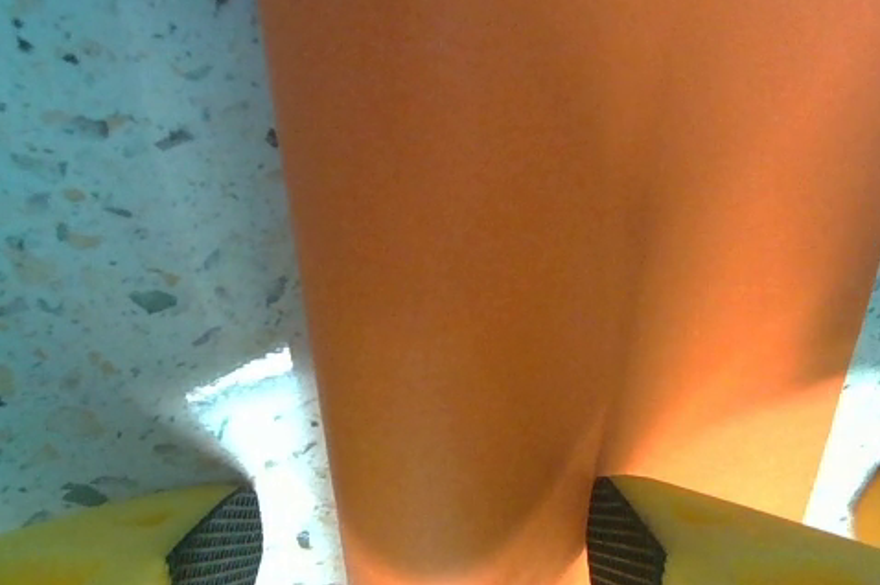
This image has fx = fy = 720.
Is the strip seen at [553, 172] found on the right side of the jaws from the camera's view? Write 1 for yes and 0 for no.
1
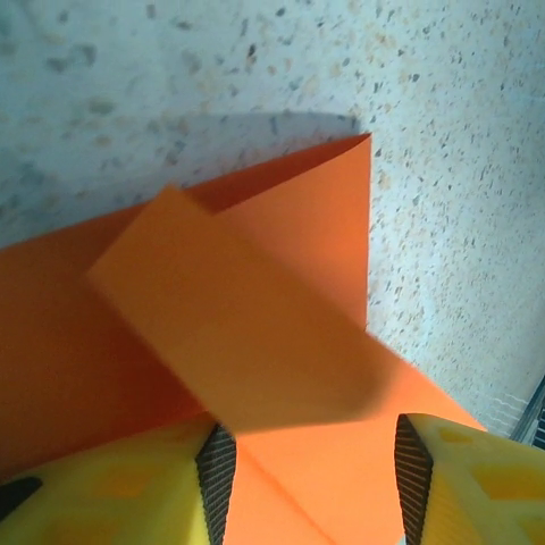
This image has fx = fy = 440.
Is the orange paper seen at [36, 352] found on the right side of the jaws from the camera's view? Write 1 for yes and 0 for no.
0
